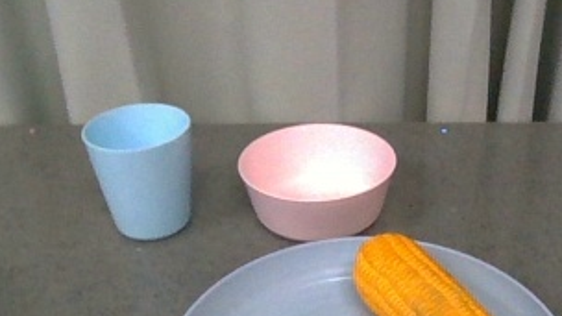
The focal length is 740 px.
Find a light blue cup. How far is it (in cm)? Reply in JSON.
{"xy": [141, 170], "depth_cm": 51.6}
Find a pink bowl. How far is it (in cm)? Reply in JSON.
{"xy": [317, 176], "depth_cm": 61.8}
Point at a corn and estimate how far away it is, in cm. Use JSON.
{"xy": [427, 311], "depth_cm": 40.8}
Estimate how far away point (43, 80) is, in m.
0.75
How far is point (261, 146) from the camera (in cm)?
59.7
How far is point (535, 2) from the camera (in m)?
0.65
